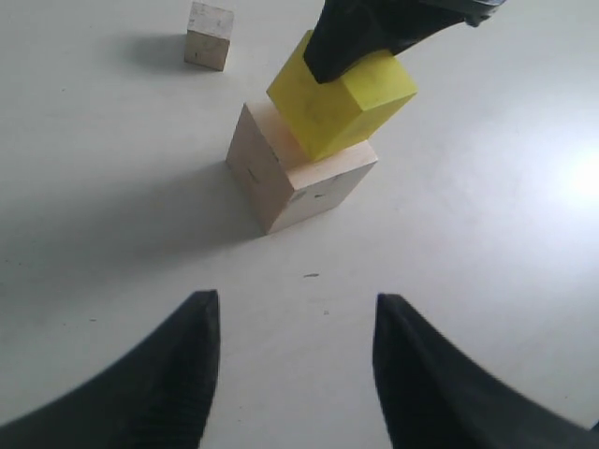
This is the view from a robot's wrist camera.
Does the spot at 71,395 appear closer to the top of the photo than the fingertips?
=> no
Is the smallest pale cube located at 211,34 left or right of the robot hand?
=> left
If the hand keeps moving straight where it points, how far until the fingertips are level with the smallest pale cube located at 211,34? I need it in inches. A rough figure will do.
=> 13 in
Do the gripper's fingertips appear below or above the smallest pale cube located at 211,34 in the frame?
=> below
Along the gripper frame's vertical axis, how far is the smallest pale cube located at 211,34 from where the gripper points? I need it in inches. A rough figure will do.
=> up 3 in
